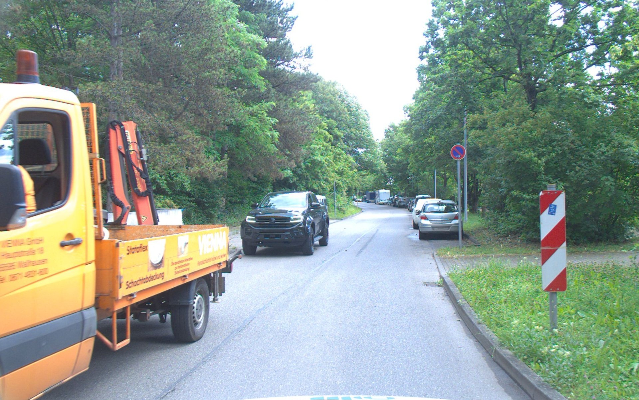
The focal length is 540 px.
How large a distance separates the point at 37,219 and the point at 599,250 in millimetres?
13876

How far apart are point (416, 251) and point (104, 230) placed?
42.2 feet

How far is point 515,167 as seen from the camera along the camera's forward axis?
1470 centimetres

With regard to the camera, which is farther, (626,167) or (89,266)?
(626,167)

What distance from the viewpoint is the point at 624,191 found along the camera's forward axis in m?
14.0

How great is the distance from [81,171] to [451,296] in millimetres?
5997

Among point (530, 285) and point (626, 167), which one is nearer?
point (530, 285)

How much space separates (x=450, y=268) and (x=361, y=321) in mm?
5206

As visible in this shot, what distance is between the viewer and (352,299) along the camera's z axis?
8.45 metres

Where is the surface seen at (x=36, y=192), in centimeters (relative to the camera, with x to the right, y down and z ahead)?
(-163, -2, 304)

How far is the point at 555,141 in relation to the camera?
1456 centimetres

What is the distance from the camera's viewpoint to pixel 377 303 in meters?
8.05

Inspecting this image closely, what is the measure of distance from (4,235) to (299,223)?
1245 cm

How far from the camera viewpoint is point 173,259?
4.90 meters

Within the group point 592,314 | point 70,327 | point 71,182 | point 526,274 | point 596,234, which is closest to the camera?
point 70,327

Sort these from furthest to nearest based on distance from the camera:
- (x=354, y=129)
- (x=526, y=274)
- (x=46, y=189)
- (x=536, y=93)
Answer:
(x=354, y=129) → (x=536, y=93) → (x=526, y=274) → (x=46, y=189)

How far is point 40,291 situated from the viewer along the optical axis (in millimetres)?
3244

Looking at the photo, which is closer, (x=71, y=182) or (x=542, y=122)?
(x=71, y=182)

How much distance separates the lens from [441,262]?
12911 mm

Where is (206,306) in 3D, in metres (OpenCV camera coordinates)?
(-1.38, 1.22, 6.26)

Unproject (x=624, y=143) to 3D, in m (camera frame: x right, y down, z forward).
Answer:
(7.86, -1.32, 14.11)

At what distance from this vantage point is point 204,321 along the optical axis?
6.17 metres

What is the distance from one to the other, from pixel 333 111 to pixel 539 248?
2446 inches
